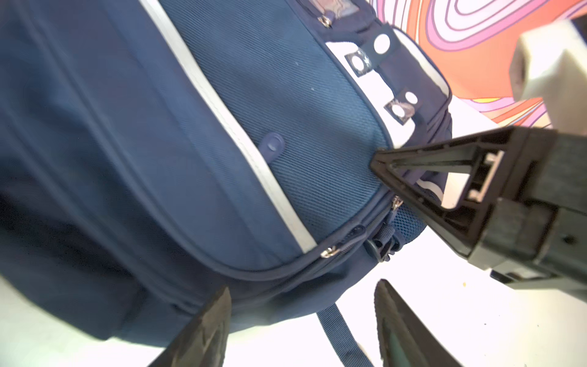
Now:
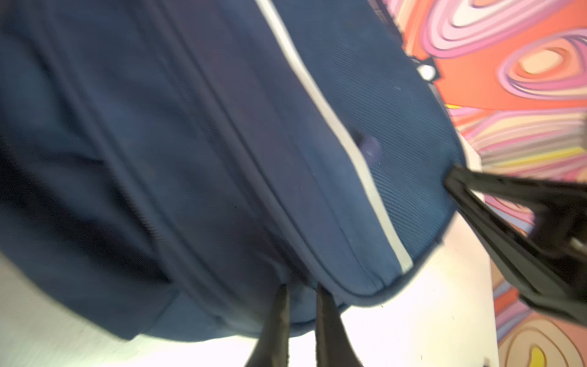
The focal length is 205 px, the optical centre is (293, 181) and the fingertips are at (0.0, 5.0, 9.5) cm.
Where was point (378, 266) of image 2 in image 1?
[275, 247]
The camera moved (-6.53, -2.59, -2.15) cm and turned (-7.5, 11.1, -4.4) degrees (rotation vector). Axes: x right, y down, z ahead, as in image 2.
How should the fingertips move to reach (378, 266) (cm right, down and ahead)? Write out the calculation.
Match in image 1: (275, 247)
Lens distortion: small
Without the rotation = (275, 247) rotated by (7.5, -11.1, 4.4) degrees = (231, 217)
Shift in x = 231 - 378 = -147 px
Pixels from centre = 231 - 293 = -62 px
Depth = (focal length * move right - pixels from centre * move ahead) / shift = (205 * (-6.53) - (-62) * (-2.15)) / (-147) = (-1338.65 - 133.3) / (-147) = -1471.95 / (-147) = 10.0 cm
Right of the camera: about 4.1 cm
Down from the camera: about 3.9 cm
From the fingertips = (right, down, depth) - fingertips = (4.1, 3.9, 10.0) - (0.0, 5.0, 9.5) = (4.1, -1.1, 0.5) cm
Between the fingers? maybe
